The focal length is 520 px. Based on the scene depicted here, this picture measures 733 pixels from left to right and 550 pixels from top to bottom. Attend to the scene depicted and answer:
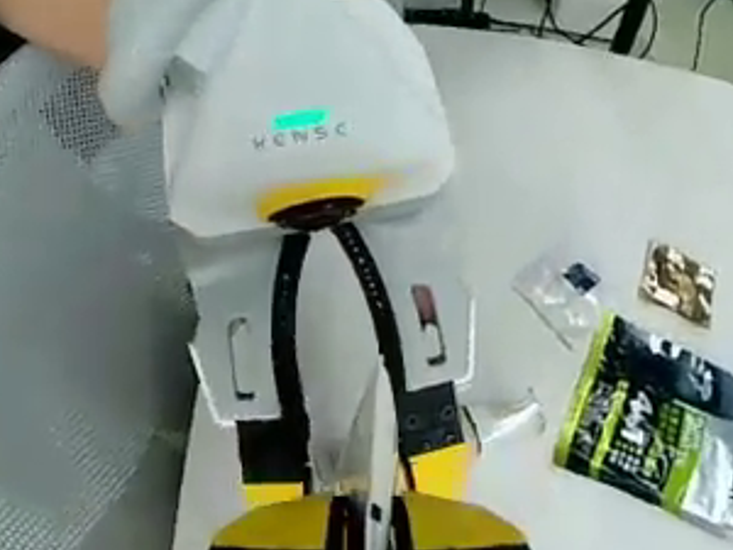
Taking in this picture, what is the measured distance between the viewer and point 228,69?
97 mm

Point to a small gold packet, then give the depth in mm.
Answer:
(675, 282), 341 mm

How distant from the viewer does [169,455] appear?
28.6cm

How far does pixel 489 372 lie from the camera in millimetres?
300

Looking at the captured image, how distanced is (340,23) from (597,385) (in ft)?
0.901

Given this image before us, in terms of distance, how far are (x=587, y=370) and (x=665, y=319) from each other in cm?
8.2

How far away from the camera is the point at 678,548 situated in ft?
0.773

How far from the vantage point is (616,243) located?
1.176ft

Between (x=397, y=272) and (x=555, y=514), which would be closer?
(x=397, y=272)

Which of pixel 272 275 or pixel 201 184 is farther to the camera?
pixel 272 275

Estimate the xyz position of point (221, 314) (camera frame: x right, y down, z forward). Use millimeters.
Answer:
(-47, 13, 161)

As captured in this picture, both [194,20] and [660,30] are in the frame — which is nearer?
[194,20]

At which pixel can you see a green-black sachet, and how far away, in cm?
[665,419], 27.9 cm

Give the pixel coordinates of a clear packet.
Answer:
(563, 289)

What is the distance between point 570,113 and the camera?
442mm

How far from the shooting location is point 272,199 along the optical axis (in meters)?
0.105

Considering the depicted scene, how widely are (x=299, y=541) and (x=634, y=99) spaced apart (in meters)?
0.534

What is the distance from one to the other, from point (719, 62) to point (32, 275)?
2.705 m

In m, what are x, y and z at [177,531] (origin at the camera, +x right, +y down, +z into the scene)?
(-0.102, 0.139, 0.241)

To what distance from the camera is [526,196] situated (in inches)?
14.95
